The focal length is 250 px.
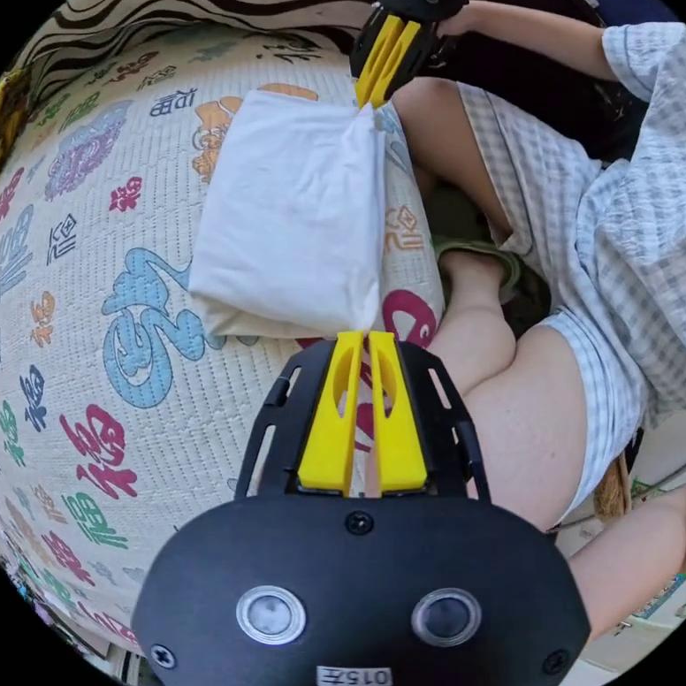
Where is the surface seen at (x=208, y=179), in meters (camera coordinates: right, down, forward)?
(-0.187, -0.212, 0.263)

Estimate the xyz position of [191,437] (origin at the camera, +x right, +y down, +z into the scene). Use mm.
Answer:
(-183, 113, 258)

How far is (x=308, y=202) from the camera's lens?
0.787 ft

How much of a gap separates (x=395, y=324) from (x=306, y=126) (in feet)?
0.960

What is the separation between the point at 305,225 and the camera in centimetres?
23.6

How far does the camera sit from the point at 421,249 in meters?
0.344

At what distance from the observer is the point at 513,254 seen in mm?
428

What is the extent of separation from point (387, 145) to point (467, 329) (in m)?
0.299

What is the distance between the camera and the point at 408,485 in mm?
62

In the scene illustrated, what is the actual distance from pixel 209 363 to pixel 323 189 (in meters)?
0.236

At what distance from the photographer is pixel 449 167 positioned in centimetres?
36.0

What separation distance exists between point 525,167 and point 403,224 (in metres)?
0.246

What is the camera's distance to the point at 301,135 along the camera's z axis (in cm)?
24.4

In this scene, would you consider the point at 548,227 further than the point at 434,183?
No

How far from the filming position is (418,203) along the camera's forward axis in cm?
33.9

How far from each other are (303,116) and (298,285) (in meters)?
0.247

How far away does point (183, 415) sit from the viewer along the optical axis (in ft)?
0.838

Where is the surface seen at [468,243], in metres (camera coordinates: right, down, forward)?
(0.265, -0.210, 0.456)

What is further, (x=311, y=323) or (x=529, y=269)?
(x=529, y=269)

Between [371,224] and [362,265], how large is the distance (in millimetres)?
54
